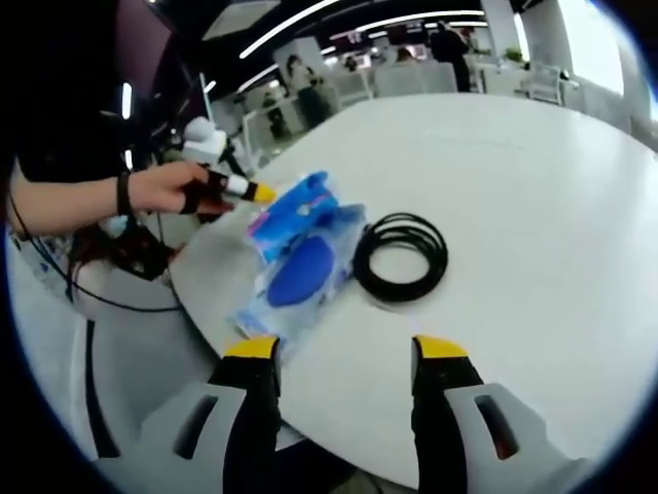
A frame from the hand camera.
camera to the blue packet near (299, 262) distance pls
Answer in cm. 27.7 cm
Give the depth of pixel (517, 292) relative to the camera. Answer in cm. 15.7 cm
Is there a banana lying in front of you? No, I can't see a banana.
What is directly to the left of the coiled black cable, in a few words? Blue and clear plastic packets
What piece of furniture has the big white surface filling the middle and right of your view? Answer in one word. Table
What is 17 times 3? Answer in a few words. It's 51
